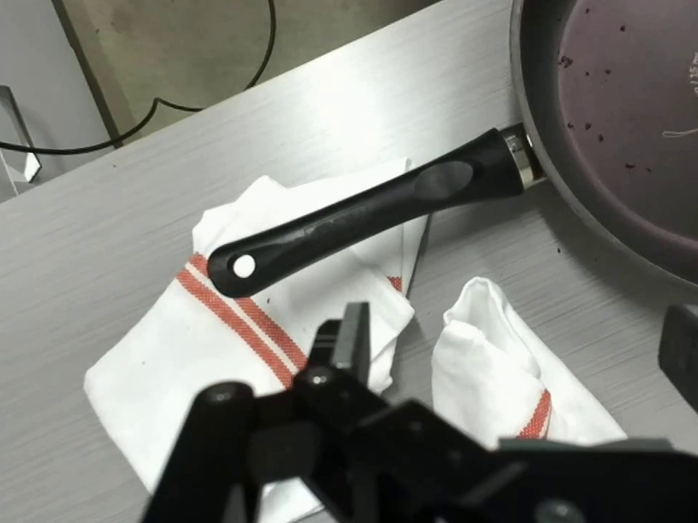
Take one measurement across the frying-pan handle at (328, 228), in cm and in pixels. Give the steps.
Physical size ≈ 19.4 cm
Opposite edges: (209, 273), (533, 151)
Apparent size = √((533 - 209)² + (273 - 151)²) = 346 px
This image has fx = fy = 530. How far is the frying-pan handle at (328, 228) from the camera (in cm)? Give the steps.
Depth = focal length · physical size / apparent size = 530 · 19.4 / 346 = 29.7 cm
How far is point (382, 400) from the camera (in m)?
0.11
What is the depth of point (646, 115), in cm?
36.5
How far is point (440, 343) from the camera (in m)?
0.31
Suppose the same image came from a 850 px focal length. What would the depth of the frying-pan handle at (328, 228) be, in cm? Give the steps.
Depth = focal length · physical size / apparent size = 850 · 19.4 / 346 = 47.7 cm
